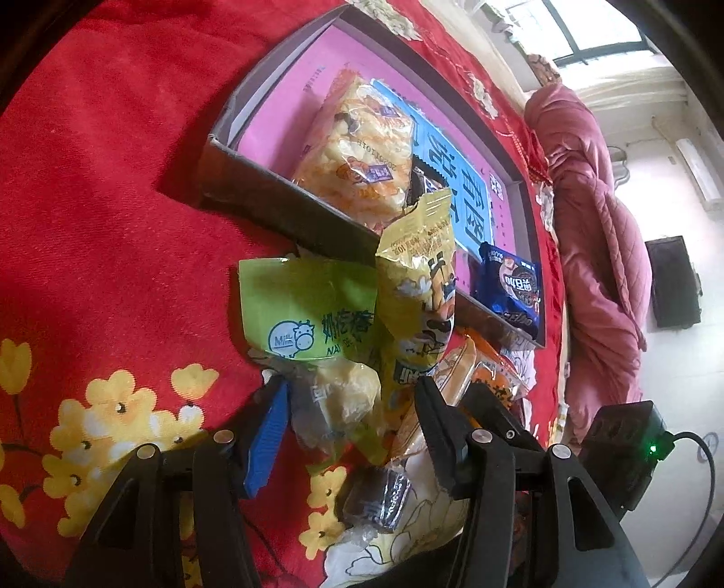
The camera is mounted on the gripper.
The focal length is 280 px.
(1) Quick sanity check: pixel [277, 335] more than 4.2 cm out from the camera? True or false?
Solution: True.
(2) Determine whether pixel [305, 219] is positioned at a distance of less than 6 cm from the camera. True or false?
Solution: False.
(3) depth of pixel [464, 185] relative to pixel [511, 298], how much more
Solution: 3.9 cm.
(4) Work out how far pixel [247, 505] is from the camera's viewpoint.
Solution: 7.8 cm.
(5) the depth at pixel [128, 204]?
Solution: 6.5 cm.
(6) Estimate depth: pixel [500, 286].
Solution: 18.5 cm.
